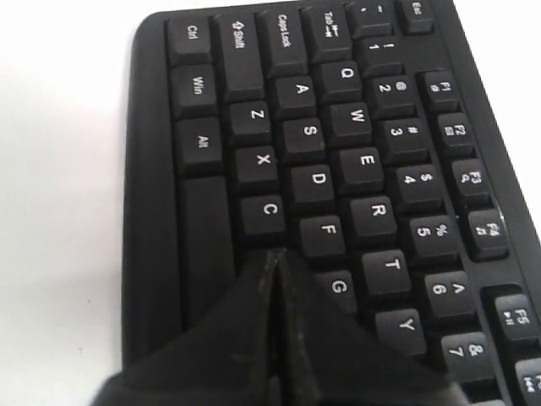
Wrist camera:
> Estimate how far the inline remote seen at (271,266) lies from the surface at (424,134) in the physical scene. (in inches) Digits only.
Not found
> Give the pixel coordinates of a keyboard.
(320,178)
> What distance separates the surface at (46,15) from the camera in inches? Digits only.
7.6
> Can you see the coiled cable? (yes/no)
No
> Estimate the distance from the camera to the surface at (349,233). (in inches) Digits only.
5.7
